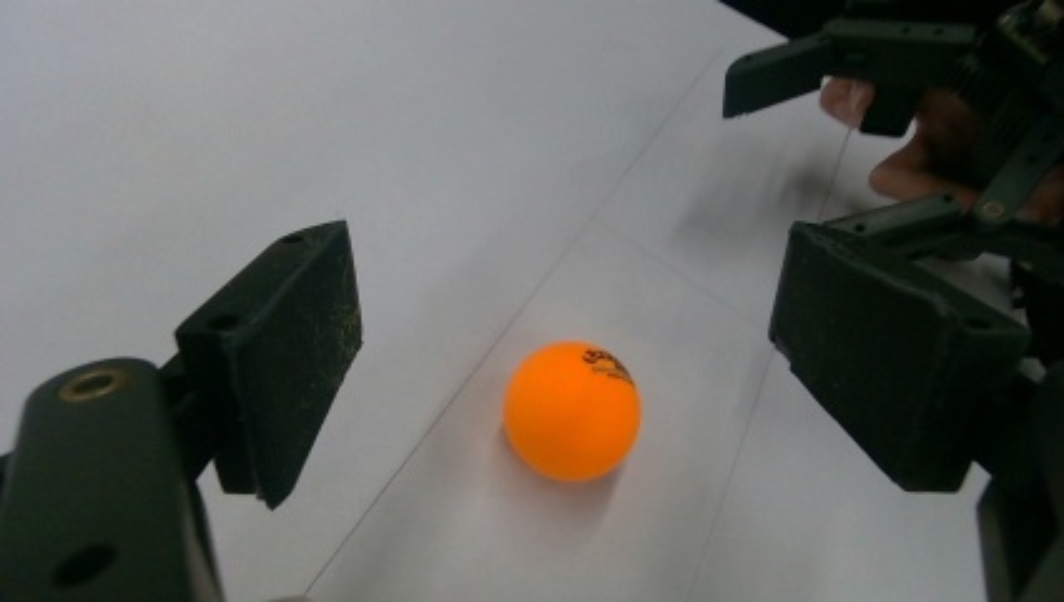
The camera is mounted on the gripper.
the orange ball seen at (570, 412) width estimate - 3.7 cm
the orange ball seen at (570, 412) camera distance - 14.3 cm
